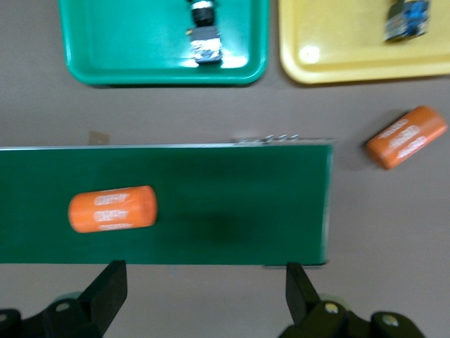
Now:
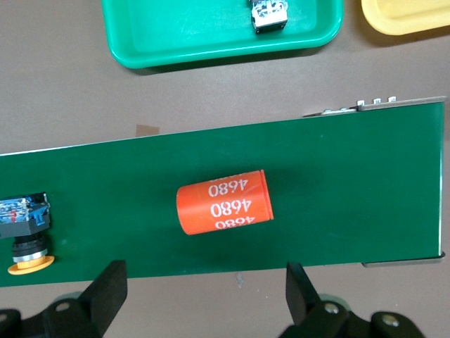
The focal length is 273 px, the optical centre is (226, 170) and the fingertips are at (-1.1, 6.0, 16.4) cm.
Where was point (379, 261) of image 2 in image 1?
[273, 265]
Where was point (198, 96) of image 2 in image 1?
[145, 112]
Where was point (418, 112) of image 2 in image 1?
[311, 151]
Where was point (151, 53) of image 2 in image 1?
[105, 71]
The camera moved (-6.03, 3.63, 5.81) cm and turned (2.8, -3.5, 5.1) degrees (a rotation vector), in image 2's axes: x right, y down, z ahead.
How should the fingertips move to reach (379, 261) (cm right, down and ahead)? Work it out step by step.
Same point in image 1: (273, 265)
Lens distortion: small
Corrected for the turn = (273, 265) rotated by (-2.8, 3.5, -5.1) degrees = (301, 276)
Parallax in x = 301 - 379 = -78 px
Pixels from centre = 301 - 226 = 75 px
Depth = (focal length · move right - pixels from centre · move ahead) / parallax = (273 · (-6.03) - 75 · 5.81) / (-78) = (-1646.19 - 435.75) / (-78) = -2081.94 / (-78) = 26.7 cm
Right of the camera ≈ 15.1 cm
Down from the camera ≈ 9.1 cm
From the fingertips = (right, down, depth) - fingertips = (15.1, 9.1, 26.7) - (-1.1, 6.0, 16.4) = (16.2, 3.1, 10.3) cm
If I closed now, would that point be between the fingertips? no
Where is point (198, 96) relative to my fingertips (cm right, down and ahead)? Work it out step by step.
Same point in image 1: (145, 112)
Lens distortion: small
Corrected for the turn = (145, 112) rotated by (-2.8, 3.5, -5.1) degrees = (159, 133)
Parallax in x = 159 - 198 = -39 px
Pixels from centre = 159 - 226 = -67 px
Depth = (focal length · move right - pixels from centre · move ahead) / parallax = (273 · (-6.03) - (-67) · 5.81) / (-39) = (-1646.19 - (-389.27)) / (-39) = -1256.92 / (-39) = 32.2 cm
Right of the camera = (x - centre x) · depth / focal length = (198 - 226) · 32.2 / 273 = -3.3 cm
Down from the camera = (y - centre y) · depth / focal length = (96 - 170) · 32.2 / 273 = -8.7 cm
From the fingertips = (right, down, depth) - fingertips = (-3.3, -8.7, 32.2) - (-1.1, 6.0, 16.4) = (-2.2, -14.7, 15.8) cm
If I closed now, would that point be between the fingertips? no
